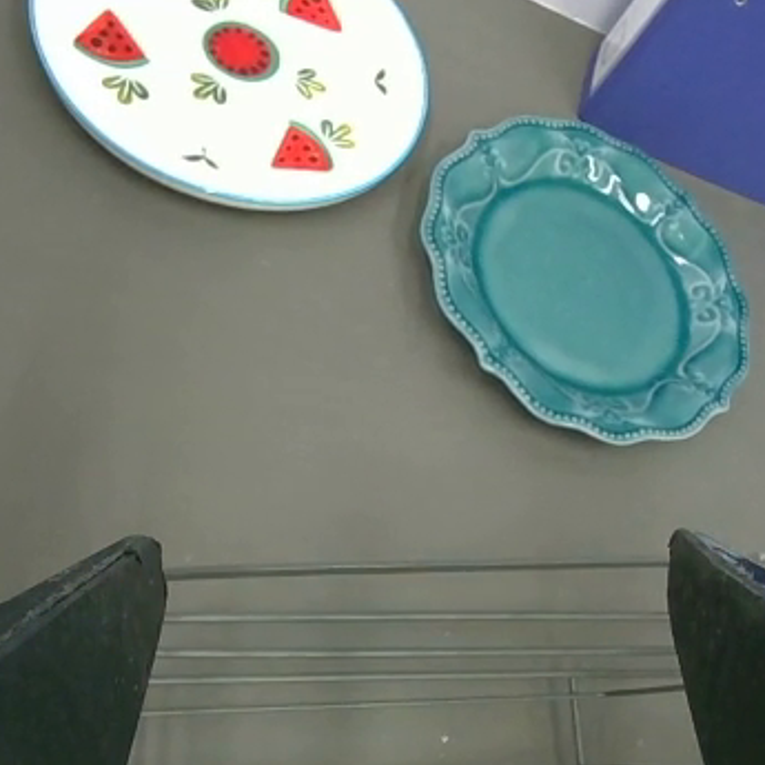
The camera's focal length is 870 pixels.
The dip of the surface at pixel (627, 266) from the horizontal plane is 1 degree.
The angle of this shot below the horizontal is 58 degrees.
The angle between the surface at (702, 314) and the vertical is 66 degrees.
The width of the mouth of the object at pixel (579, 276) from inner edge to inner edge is 18.5 cm.
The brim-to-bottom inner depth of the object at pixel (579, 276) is 1.7 cm.
